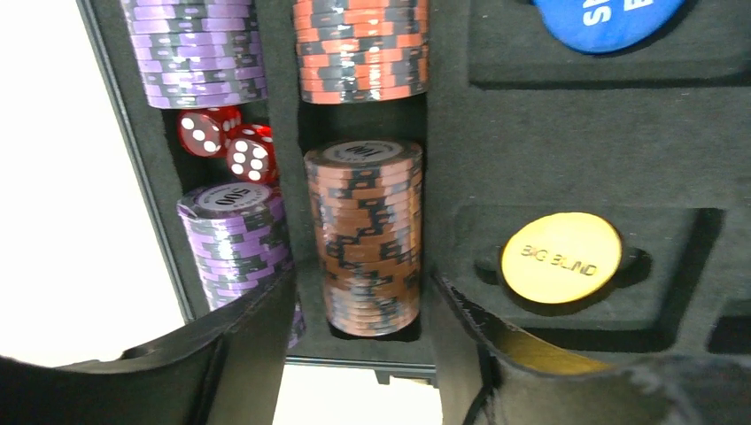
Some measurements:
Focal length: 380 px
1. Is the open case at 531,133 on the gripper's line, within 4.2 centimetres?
No.
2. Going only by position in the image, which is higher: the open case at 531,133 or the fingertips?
The open case at 531,133.
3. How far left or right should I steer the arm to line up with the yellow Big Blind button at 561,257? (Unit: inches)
Right: 3.3 inches.
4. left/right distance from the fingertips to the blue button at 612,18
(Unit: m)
Right: 0.081 metres.
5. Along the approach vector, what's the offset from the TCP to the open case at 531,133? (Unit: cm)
2.0 centimetres.
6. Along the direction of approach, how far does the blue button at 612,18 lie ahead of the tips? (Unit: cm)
4.6 centimetres.
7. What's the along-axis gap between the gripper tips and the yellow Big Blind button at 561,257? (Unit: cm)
1.3 centimetres.
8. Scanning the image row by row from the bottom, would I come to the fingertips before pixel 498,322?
No.
